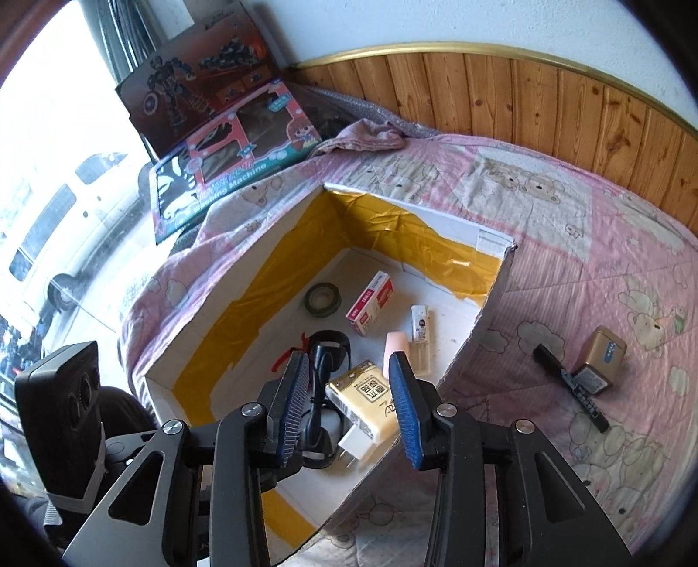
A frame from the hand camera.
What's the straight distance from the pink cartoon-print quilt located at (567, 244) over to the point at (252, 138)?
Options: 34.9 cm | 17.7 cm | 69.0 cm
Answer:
69.0 cm
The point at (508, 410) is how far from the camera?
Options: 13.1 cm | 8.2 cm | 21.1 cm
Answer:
21.1 cm
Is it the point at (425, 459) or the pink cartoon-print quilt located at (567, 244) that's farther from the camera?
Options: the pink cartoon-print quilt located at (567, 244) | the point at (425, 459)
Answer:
the pink cartoon-print quilt located at (567, 244)
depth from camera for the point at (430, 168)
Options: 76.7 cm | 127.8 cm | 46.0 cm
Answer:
46.0 cm
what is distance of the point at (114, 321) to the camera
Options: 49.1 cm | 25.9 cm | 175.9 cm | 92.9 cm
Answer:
49.1 cm
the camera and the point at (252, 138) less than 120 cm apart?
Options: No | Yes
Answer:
Yes
